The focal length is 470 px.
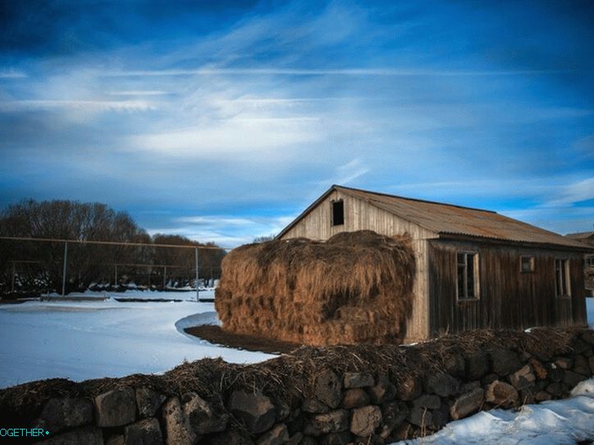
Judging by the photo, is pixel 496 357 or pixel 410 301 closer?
pixel 496 357

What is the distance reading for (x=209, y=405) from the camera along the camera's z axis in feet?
13.6

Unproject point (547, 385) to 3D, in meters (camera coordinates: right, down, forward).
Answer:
(3.87, 2.52, 7.32)

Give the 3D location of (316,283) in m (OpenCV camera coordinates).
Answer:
(0.57, 1.75, 13.47)

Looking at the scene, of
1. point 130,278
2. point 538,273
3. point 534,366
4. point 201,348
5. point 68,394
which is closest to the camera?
point 68,394

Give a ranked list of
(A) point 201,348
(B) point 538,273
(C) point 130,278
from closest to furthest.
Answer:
(A) point 201,348 < (B) point 538,273 < (C) point 130,278

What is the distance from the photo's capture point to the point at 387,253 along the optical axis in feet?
45.4

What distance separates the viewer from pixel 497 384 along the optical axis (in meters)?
6.64

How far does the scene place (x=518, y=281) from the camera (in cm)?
1735

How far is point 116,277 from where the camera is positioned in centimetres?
3681

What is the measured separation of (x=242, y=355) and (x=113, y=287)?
105 feet

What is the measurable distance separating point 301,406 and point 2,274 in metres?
33.8

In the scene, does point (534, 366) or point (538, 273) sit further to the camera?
point (538, 273)

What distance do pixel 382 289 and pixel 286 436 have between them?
31.2ft

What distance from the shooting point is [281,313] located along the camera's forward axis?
1453 centimetres

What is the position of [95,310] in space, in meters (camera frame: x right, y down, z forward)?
(-8.28, 3.65, 18.98)

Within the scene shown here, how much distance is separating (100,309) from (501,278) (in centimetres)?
1576

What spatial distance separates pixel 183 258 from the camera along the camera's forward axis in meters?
52.5

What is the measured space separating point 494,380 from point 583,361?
225 cm

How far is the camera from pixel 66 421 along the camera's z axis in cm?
359

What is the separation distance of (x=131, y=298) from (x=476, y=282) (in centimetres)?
1989

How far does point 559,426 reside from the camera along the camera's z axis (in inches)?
239

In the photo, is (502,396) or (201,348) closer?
(502,396)
